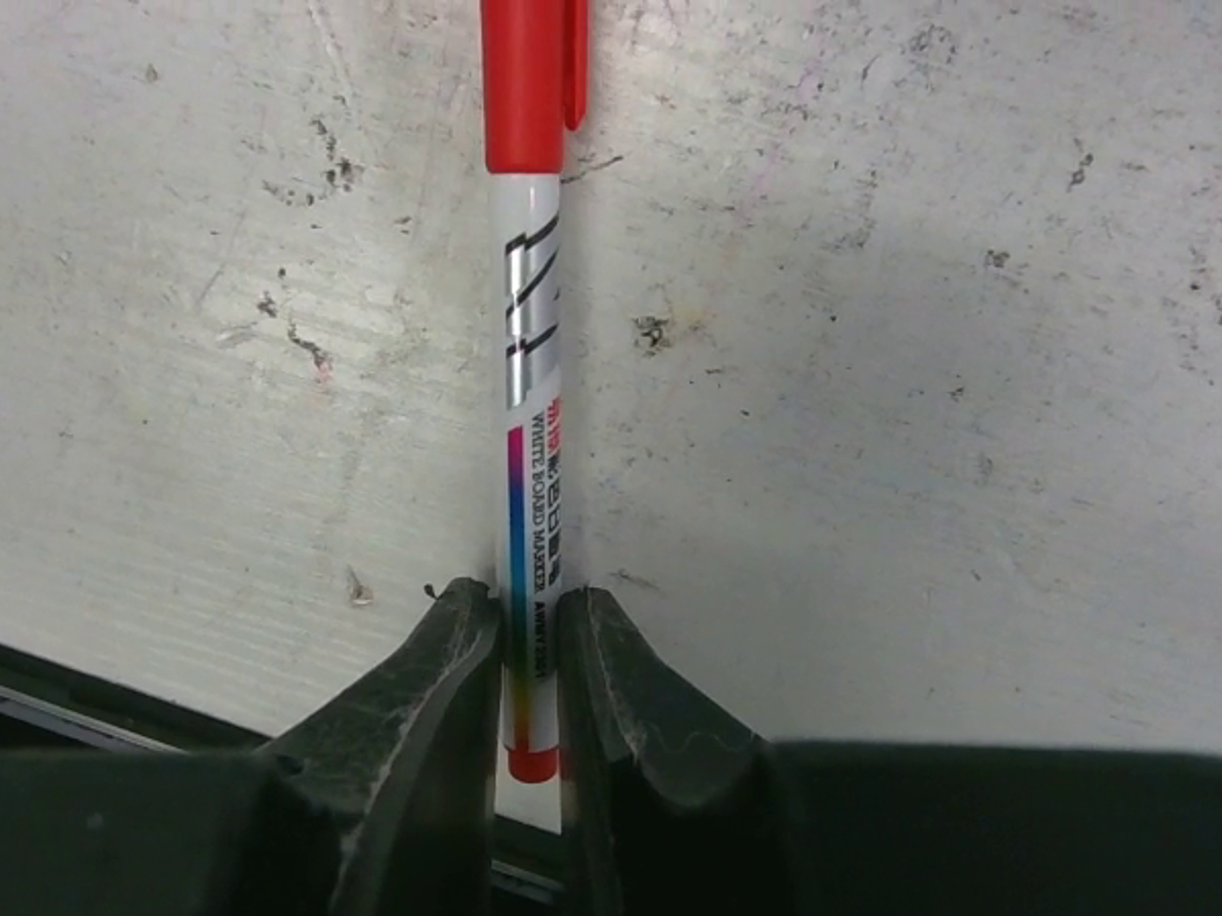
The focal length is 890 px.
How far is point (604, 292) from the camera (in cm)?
13.8
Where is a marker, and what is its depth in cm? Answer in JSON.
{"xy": [525, 172], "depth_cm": 12.1}
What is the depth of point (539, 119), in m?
0.119
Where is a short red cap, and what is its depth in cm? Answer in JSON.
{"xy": [537, 117], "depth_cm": 11.8}
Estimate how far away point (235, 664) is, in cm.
16.9
